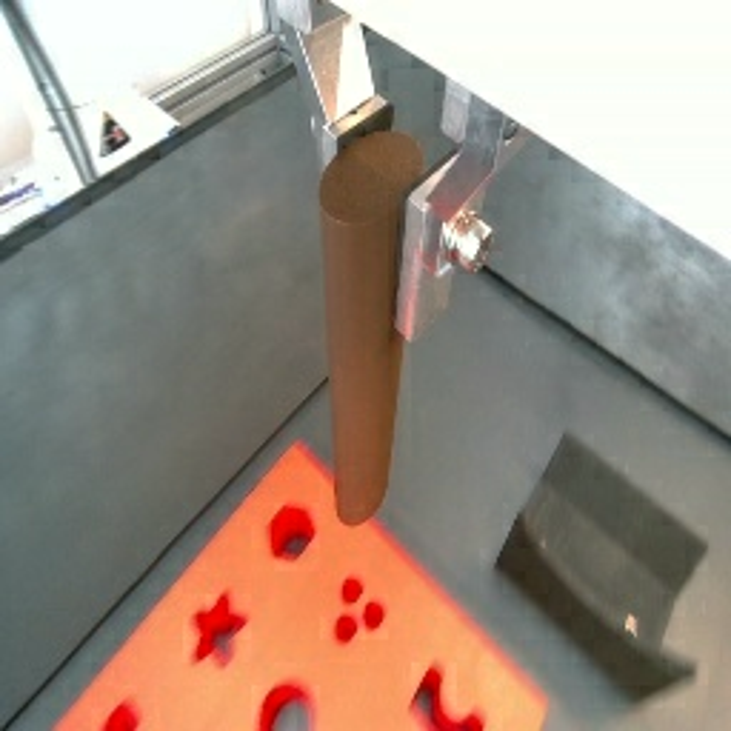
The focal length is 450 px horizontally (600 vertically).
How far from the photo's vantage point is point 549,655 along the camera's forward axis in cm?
34.2

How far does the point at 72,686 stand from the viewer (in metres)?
0.337

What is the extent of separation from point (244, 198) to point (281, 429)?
0.169 metres

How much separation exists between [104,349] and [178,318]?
0.199ft

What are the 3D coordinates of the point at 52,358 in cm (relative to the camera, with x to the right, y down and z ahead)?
(-23.3, -0.6, 33.8)

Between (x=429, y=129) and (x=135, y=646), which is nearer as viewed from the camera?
(x=135, y=646)

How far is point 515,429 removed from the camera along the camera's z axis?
0.438 metres

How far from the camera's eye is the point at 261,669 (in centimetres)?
29.5

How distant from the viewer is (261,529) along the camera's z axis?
13.44 inches

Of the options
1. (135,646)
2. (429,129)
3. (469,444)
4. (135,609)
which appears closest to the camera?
(135,646)

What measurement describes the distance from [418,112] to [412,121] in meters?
0.013

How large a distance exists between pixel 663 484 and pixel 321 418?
32.4 cm

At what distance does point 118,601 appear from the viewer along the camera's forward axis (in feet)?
1.190

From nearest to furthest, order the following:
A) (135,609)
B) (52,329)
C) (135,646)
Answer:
(135,646) < (52,329) < (135,609)

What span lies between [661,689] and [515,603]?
0.330 ft

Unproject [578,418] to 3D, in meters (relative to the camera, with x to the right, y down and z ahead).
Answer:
(0.221, 0.037, 0.444)

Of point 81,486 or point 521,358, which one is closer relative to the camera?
point 81,486

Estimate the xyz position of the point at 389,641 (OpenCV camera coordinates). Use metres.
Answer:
(0.022, 0.139, 0.302)

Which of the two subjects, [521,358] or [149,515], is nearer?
[149,515]

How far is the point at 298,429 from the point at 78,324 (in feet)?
0.655

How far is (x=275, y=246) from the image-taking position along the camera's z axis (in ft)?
1.419

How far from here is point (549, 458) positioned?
0.423 metres

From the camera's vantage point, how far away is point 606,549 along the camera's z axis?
1.222 feet
